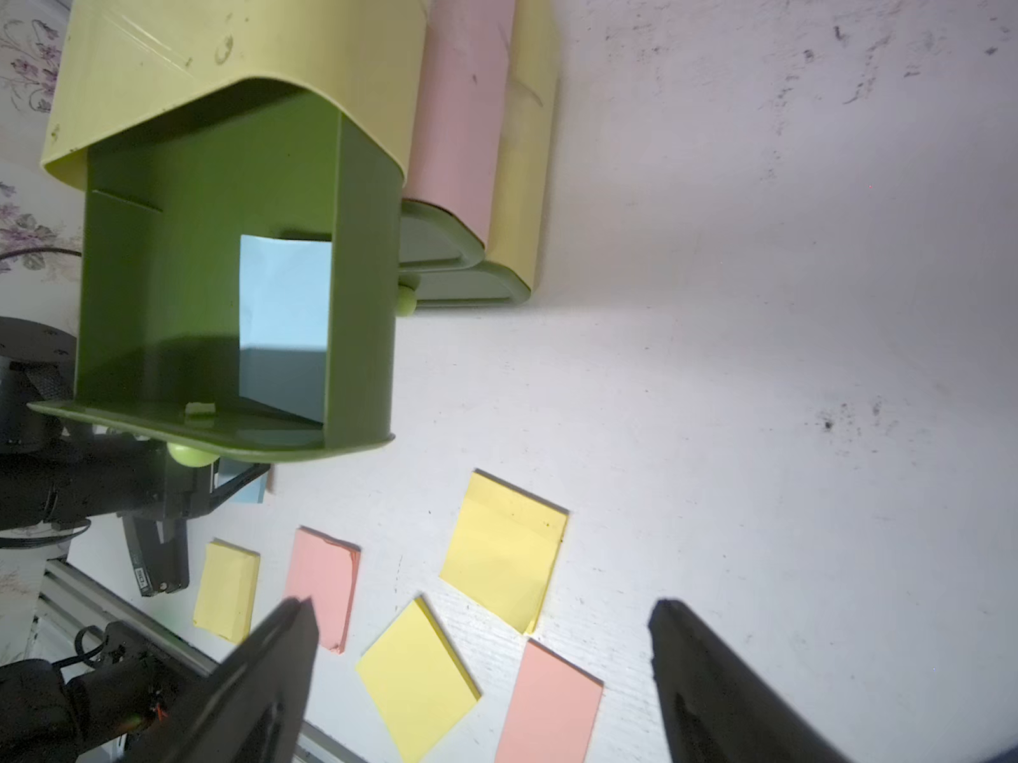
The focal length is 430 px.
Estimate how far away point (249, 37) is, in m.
0.135
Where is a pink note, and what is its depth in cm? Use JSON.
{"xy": [555, 701], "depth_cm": 27.1}
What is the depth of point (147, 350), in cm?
25.8
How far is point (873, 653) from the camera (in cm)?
20.9
